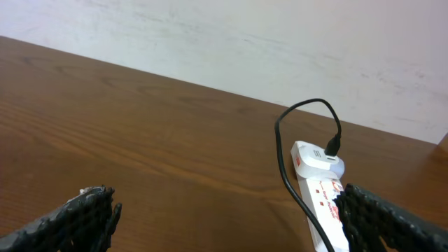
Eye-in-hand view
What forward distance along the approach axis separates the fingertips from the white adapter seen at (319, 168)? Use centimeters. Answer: 19.9 cm or so.
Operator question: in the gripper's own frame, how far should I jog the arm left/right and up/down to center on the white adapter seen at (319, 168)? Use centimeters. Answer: Move 13.9 cm right and 12.0 cm down.
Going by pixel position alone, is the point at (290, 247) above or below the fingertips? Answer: The point at (290, 247) appears below the fingertips in the frame.
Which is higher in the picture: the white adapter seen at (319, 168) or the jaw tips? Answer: The white adapter seen at (319, 168) is higher in the picture.
